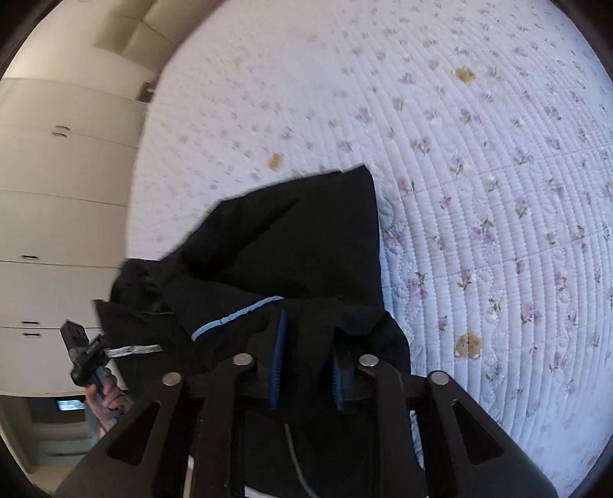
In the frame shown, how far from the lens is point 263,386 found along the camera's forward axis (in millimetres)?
72

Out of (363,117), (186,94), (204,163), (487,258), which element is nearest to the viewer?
(487,258)

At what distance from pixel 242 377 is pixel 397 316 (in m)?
0.144

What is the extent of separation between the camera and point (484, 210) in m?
0.144

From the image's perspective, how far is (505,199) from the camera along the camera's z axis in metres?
0.134

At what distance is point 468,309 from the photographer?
14.9cm

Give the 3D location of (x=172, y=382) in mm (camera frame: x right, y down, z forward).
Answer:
(-46, 42, 65)

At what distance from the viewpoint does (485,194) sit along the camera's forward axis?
14.3 cm

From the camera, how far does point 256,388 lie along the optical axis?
71 mm

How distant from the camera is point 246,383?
0.240 feet

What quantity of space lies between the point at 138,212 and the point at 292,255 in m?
0.590

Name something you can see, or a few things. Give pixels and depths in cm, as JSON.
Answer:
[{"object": "quilted floral cover", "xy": [498, 192], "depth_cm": 13.6}]

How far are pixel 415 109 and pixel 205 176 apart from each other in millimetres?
313

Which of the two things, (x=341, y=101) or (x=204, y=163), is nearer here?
(x=341, y=101)

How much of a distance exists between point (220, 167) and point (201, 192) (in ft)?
0.174

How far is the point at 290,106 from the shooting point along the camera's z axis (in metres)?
0.255

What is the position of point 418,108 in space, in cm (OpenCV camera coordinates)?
(10.5, -14.2, 17.1)

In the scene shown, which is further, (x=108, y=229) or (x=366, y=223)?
(x=108, y=229)
